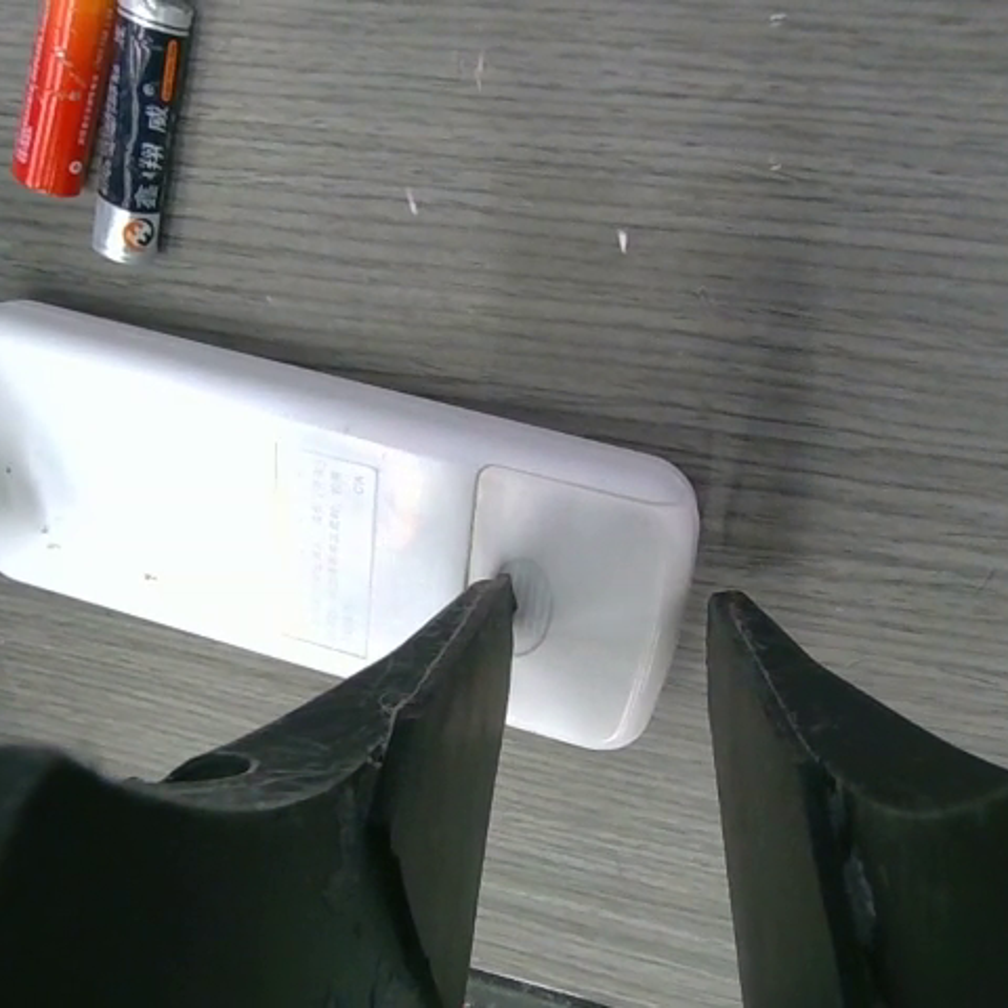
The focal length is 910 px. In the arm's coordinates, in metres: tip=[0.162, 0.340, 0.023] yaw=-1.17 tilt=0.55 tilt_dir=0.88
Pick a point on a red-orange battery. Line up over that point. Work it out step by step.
Red-orange battery: at (70, 61)
Where the gripper would land: (604, 609)
Offset right in the picture ≈ -0.085 m
Offset up in the picture ≈ 0.083 m
Picture right, in the arm's axes = (cos(yaw), sin(yaw)) = (cos(-1.17), sin(-1.17)) = (0.390, -0.921)
Picture up, in the arm's axes = (-sin(yaw), cos(yaw)) = (0.921, 0.390)
Move = offset right * picture right + offset up * picture up = -0.085 * (0.390, -0.921) + 0.083 * (0.921, 0.390) = (0.043, 0.111) m
Goal = tip + move = (0.162, 0.340) + (0.043, 0.111) = (0.205, 0.451) m
Distance to move = sqrt(0.043^2 + 0.111^2) = 0.119 m
Lined up already (within 0.02 m)? 0.119 >= 0.02, so no
